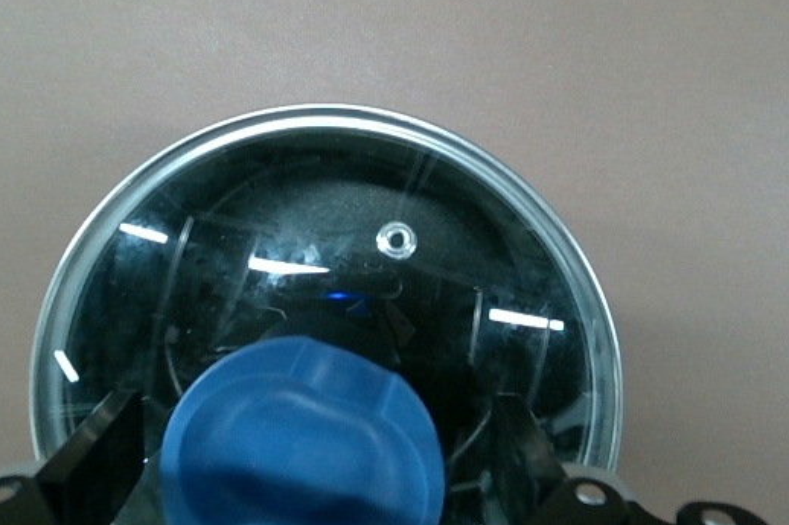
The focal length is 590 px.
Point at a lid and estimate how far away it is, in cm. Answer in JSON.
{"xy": [360, 221], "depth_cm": 20.5}
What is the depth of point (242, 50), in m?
0.26
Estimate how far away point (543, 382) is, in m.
0.19
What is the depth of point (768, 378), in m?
0.25
